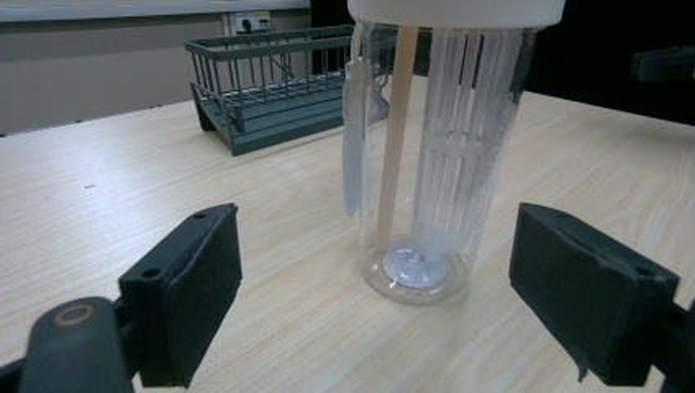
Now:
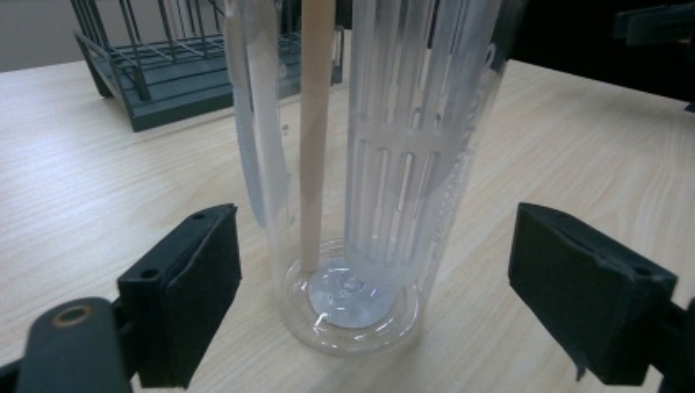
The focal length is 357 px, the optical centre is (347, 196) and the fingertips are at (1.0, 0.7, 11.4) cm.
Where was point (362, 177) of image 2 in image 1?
[432, 174]
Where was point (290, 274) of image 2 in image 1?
[369, 253]
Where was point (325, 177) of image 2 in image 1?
[398, 183]
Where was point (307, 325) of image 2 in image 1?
[385, 285]
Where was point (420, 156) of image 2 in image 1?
[467, 159]
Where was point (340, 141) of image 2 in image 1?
[409, 159]
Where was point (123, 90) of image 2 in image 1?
[229, 125]
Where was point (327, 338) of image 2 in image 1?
[399, 292]
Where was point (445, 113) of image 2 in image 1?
[484, 134]
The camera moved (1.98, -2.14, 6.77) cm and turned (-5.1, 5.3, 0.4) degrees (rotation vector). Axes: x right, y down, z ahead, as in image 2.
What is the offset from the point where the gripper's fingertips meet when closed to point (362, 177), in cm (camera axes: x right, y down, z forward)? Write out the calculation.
In image 1: (432, 174)
Lens distortion: small
Without the rotation = (432, 174) rotated by (5.1, -5.3, -0.4) degrees = (398, 142)
Disparity in x = 398 - 362 = 36 px
Pixels from centre = 398 - 347 = 51 px
Depth = (focal length * move right - pixels from centre * move ahead) / disparity = (357 * 1.98 - 51 * 6.77) / 36 = (706.86 - 345.27) / 36 = 361.59 / 36 = 10.0 cm
Right of the camera = (x - centre x) * depth / focal length = (362 - 347) * 10.0 / 357 = 0.4 cm
Down from the camera = (y - centre y) * depth / focal length = (177 - 196) * 10.0 / 357 = -0.5 cm
From the fingertips = (right, down, depth) - fingertips = (0.4, -0.5, 10.0) - (1.0, 0.7, 11.4) = (-0.6, -1.2, -1.4) cm
Would the fingertips close on that exact spot? maybe
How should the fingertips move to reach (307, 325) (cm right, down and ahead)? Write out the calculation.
In image 1: (385, 285)
Lens distortion: small
Without the rotation = (385, 285) rotated by (5.1, -5.3, -0.4) degrees = (352, 251)
Disparity in y = 251 - 325 = -74 px
Pixels from centre = 251 - 196 = 55 px
Depth = (focal length * move down - pixels from centre * move ahead) / disparity = (357 * (-2.14) - 55 * 6.77) / (-74) = (-763.98 - 372.35) / (-74) = -1136.33 / (-74) = 15.4 cm
Right of the camera = (x - centre x) * depth / focal length = (307 - 347) * 15.4 / 357 = -1.7 cm
Down from the camera = (y - centre y) * depth / focal length = (325 - 196) * 15.4 / 357 = 5.6 cm
From the fingertips = (right, down, depth) - fingertips = (-1.7, 5.6, 15.4) - (1.0, 0.7, 11.4) = (-2.7, 4.9, 4.0) cm
Would the fingertips close on that exact spot? no
